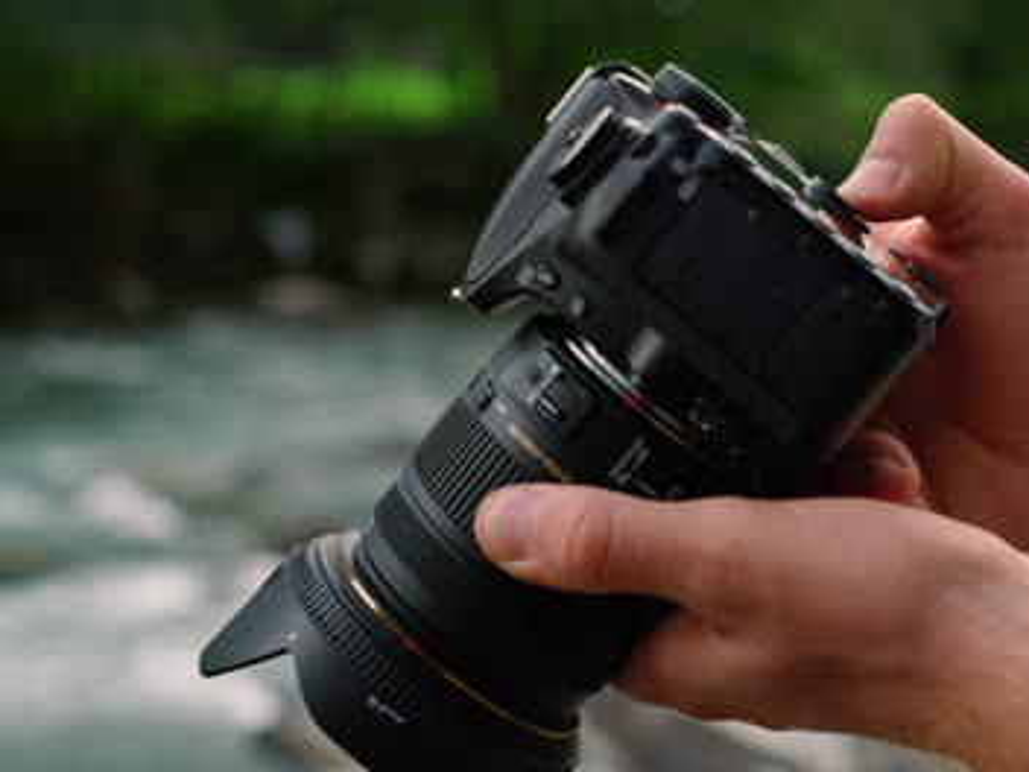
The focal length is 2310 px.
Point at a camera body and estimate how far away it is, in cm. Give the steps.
Pixel: (700, 276)
Endpoints: (542, 141), (863, 416)
Apparent span = √((863 − 542)² + (416 − 141)²) = 423 px
Real span ≈ 10.0 cm
Distance from the camera = focal length × real span / apparent span = 2310 × 10.0 / 423 = 54.6 cm
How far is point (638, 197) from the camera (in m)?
0.54
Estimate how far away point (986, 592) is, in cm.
53.1
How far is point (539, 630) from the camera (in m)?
0.56
